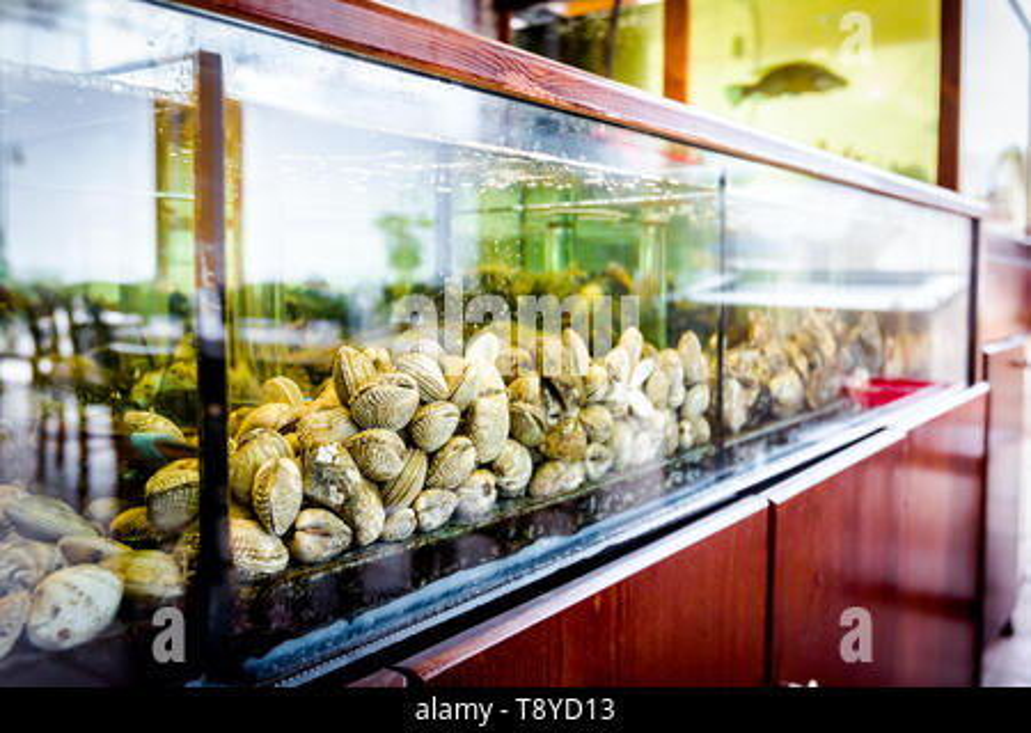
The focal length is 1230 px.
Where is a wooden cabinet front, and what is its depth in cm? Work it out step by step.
Position in the image: (631, 617)
Edge pixels: (415, 676), (764, 580)
Span in pixels = √((764 - 415)² + (676 - 580)²) = 362 px
Actual span ≈ 31.6 cm
Distance = focal length × actual span / span in pixels = 1230 × 31.6 / 362 = 107.4 cm
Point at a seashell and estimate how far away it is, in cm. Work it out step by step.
Position in the image: (72, 608)
Edge pixels: (28, 637), (115, 576)
Span in pixels = √((115 - 28)² + (637 - 576)²) = 106 px
Actual span ≈ 6.5 cm
Distance = focal length × actual span / span in pixels = 1230 × 6.5 / 106 = 75.4 cm
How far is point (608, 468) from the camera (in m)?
1.172
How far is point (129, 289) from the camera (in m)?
1.018
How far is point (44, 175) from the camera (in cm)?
92.8
